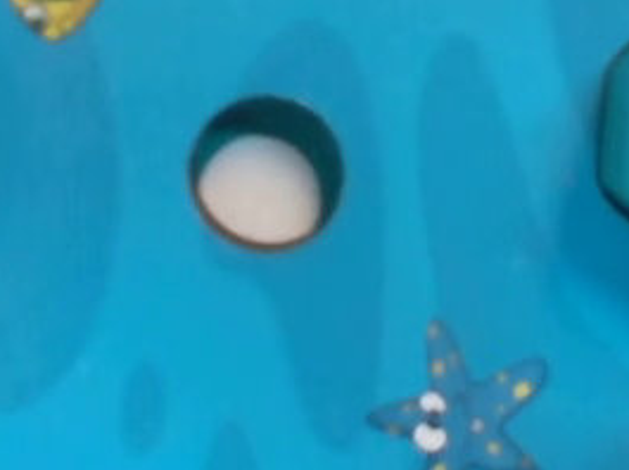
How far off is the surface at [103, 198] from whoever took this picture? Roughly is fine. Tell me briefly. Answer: Estimated at 5 inches.
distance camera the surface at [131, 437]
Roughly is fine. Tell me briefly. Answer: The camera is 5 inches from the surface at [131, 437].
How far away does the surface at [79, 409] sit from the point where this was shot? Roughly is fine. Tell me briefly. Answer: Around 5 inches.
